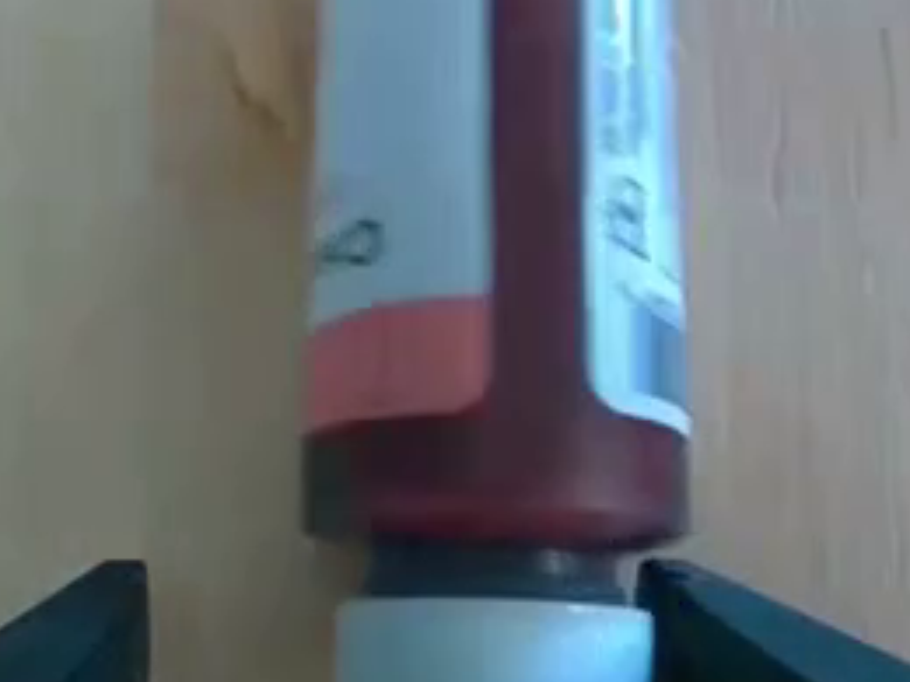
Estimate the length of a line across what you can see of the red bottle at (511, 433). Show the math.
Physical span ~ 3.1 cm
Endpoints: (309, 433), (687, 433)
Span in pixels = 687 - 309 = 378 px
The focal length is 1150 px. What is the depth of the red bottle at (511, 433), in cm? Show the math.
Distance = focal length * physical span / span in pixels = 1150 * 3.1 / 378 = 9.4 cm
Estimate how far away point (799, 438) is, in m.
0.122
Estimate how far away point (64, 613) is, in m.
0.091
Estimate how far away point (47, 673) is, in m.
0.080
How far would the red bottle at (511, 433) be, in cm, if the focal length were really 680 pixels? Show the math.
Distance = focal length * physical span / span in pixels = 680 * 3.1 / 378 = 5.6 cm
